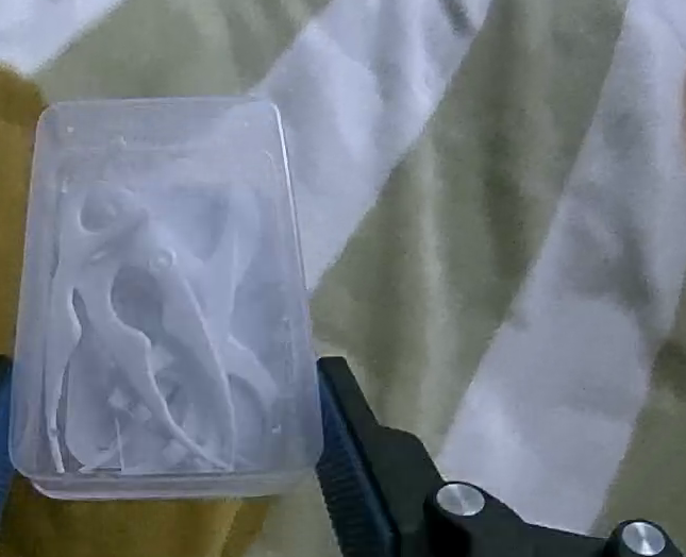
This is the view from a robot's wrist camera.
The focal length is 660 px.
depth reading for pixel (x=271, y=236) ... 13.1 centimetres
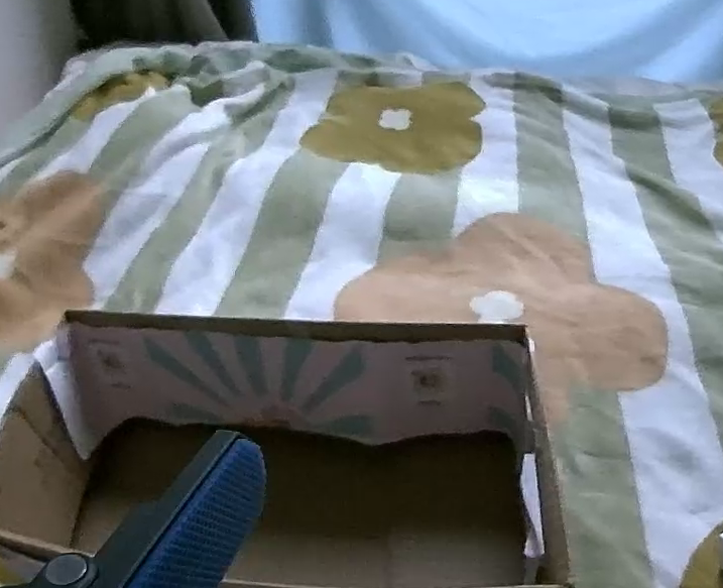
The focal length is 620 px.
depth reading for pixel (x=339, y=166) ... 74.4 centimetres
